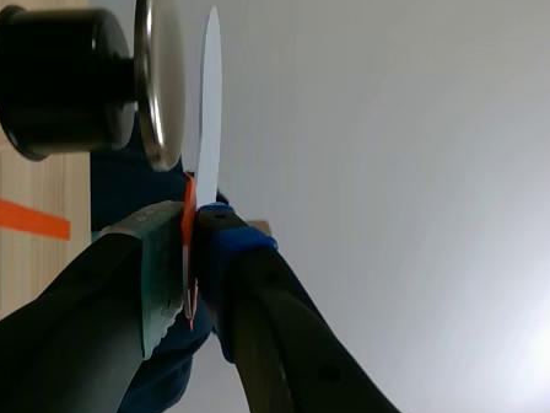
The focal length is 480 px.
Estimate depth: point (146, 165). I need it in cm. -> About 59.6 centimeters
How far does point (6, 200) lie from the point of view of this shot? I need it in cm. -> About 33.1 centimeters
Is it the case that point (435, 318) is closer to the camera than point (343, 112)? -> No
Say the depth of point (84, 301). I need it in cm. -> About 7.6 centimeters
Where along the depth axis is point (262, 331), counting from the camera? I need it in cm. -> About 7.9 centimeters
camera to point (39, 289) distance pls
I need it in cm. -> About 37.7 centimeters
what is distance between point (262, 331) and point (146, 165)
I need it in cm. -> About 54.6 centimeters
